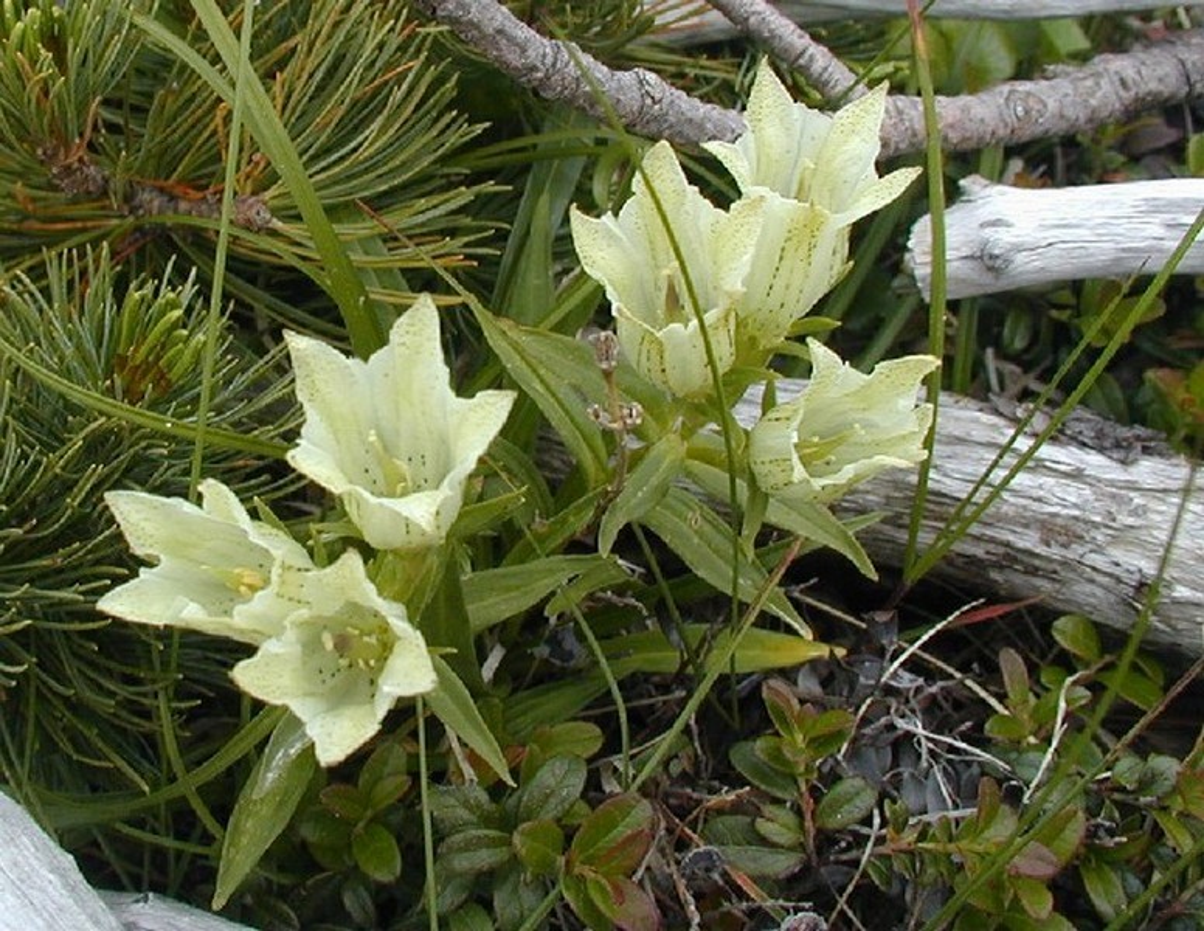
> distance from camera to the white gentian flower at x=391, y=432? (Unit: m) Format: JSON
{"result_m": 0.432}
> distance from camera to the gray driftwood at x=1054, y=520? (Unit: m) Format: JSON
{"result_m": 0.560}
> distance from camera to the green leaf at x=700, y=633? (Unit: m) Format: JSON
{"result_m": 0.536}
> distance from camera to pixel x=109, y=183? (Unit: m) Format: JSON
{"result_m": 0.538}
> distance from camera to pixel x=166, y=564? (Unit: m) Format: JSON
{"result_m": 0.426}
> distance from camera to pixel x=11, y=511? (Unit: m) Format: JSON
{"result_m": 0.479}
